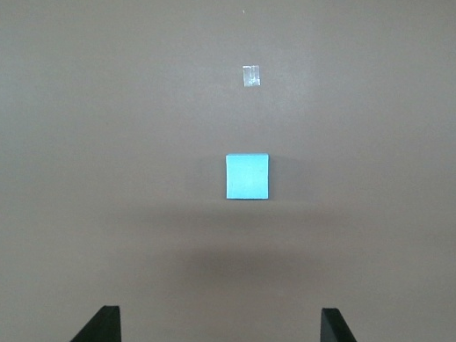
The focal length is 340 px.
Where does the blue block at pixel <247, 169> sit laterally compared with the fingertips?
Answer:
1.5 cm right
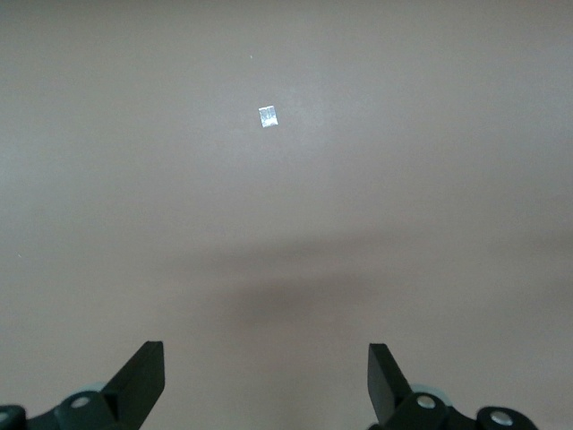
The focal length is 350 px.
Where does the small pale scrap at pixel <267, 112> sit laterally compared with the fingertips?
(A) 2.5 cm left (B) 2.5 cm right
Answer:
A
